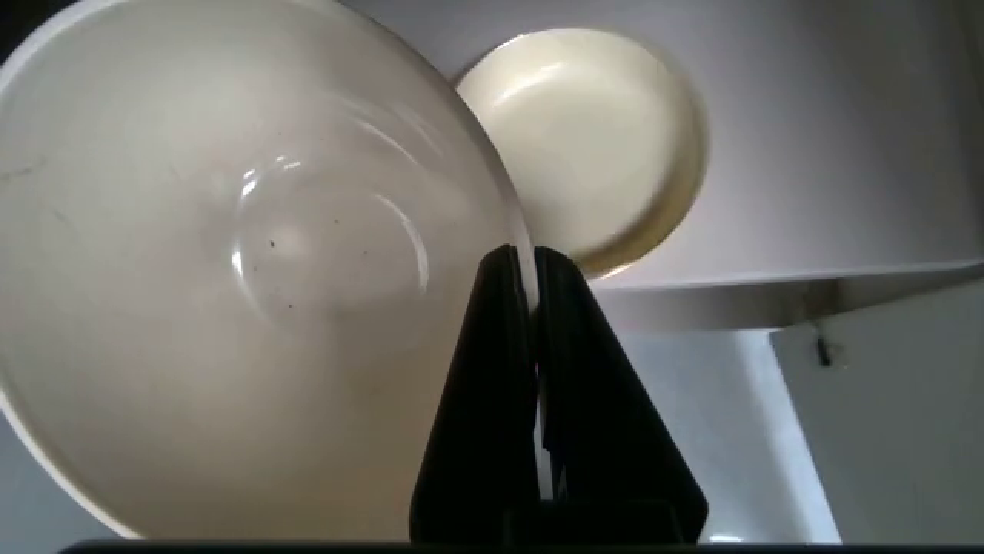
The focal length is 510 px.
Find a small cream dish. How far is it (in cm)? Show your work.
Pixel: (592, 146)
Endpoints: (546, 31), (655, 246)
Size in pixels = sqrt((655 - 546)**2 + (246 - 31)**2) = 241 px
Real size ~ 13.0 cm
Distance = focal length * real size / size in pixels = 510 * 13.0 / 241 = 27.5 cm
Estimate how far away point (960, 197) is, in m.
0.239
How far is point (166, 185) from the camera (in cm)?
16.1
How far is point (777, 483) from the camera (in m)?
0.593
